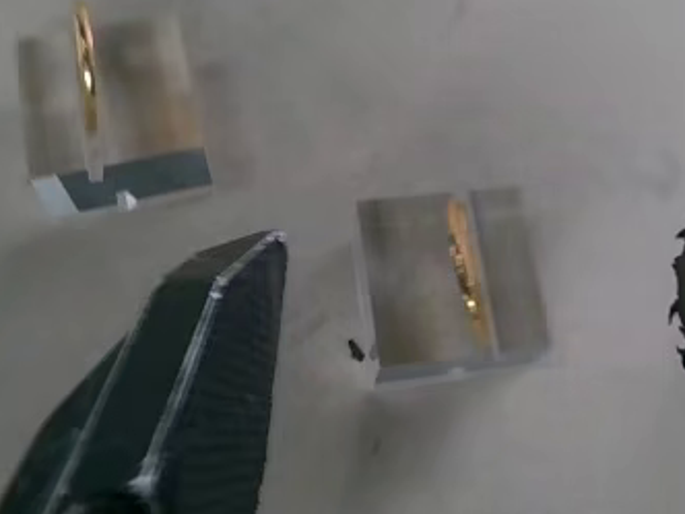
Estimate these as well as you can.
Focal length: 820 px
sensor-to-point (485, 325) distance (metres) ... 0.145
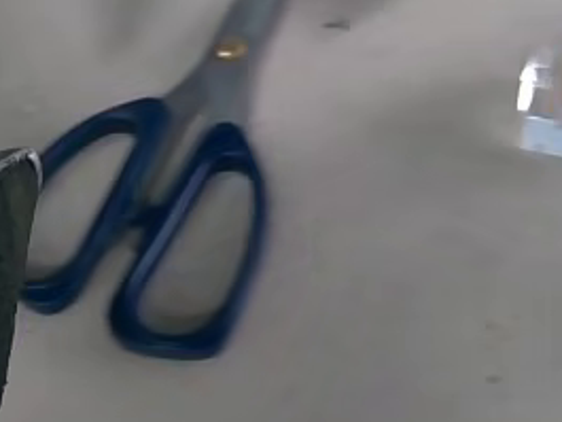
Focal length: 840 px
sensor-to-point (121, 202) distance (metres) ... 0.253
